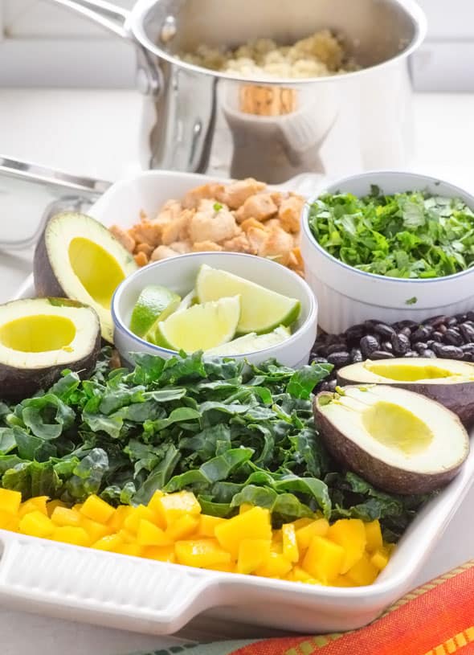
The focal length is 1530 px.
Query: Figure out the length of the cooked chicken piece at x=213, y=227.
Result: 31 mm.
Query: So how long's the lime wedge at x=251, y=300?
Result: 64 mm.
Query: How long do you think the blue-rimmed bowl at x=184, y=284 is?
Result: 125 mm.
